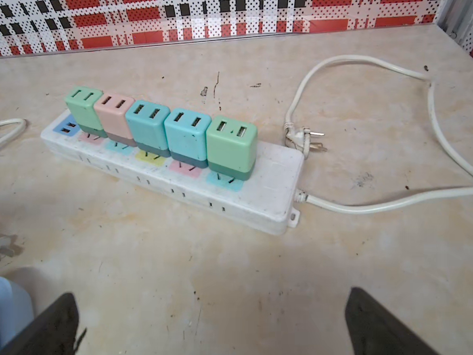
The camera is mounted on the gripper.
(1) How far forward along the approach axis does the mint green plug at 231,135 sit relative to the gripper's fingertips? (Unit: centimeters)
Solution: 14 centimeters ahead.
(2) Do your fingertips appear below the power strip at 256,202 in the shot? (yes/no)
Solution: Yes.
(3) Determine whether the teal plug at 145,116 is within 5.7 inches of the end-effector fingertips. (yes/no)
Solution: No.
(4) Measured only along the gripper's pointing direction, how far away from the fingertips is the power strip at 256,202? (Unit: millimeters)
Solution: 130 millimeters forward.
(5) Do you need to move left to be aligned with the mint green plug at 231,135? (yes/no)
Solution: No.
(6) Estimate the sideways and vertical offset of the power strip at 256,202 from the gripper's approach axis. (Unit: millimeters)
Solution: The sideways and vertical offset from the gripper's axis to the power strip at 256,202 is 41 millimeters to the right and 50 millimeters down.
